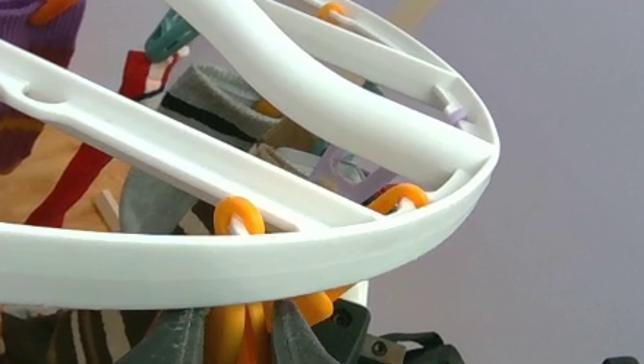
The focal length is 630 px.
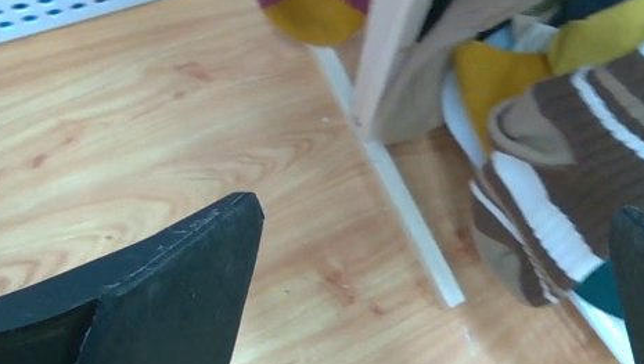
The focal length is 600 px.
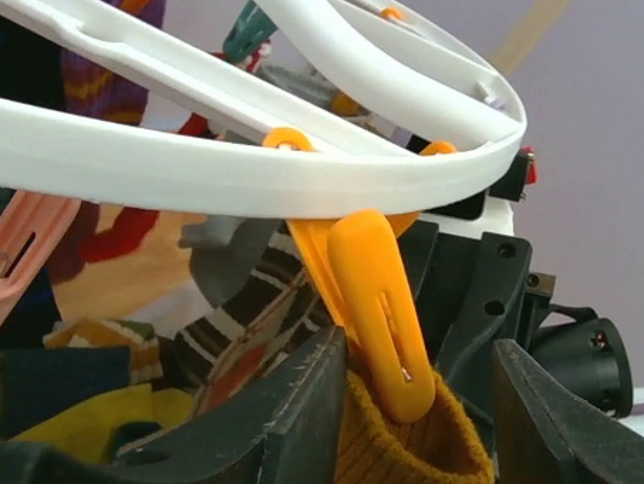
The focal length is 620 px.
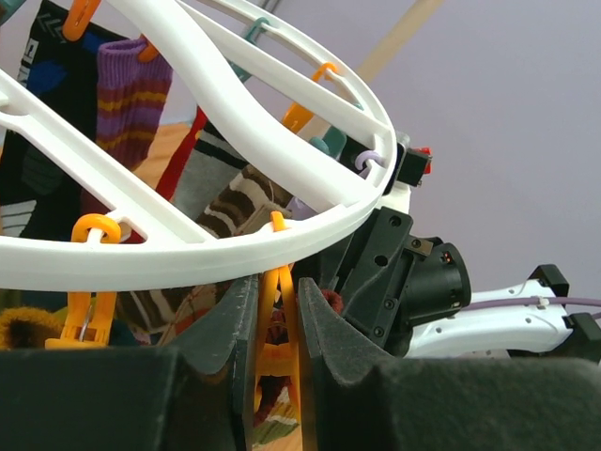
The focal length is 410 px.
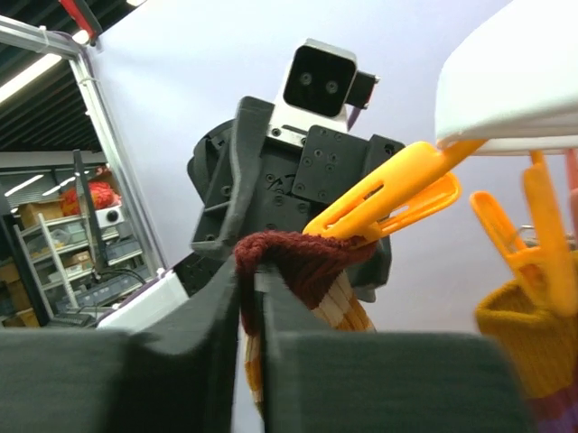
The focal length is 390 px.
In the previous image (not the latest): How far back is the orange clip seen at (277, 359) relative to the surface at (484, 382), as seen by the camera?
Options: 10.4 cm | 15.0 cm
10.4 cm
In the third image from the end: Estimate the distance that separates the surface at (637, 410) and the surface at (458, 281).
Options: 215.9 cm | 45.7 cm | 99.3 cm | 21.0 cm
21.0 cm
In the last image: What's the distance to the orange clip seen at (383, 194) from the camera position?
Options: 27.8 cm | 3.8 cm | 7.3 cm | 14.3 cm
14.3 cm
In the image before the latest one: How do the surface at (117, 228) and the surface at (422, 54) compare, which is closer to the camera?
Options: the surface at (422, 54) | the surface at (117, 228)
the surface at (117, 228)
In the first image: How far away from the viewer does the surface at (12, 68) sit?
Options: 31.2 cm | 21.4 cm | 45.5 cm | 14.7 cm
14.7 cm
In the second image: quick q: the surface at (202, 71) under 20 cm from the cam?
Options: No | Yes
No
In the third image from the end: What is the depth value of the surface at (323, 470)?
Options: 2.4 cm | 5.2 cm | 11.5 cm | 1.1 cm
11.5 cm
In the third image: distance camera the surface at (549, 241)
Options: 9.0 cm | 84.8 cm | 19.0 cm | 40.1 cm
84.8 cm
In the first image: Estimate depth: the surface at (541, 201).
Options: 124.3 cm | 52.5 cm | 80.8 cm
80.8 cm
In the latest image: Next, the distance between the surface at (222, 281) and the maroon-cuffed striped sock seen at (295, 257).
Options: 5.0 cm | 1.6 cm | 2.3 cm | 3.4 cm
3.4 cm
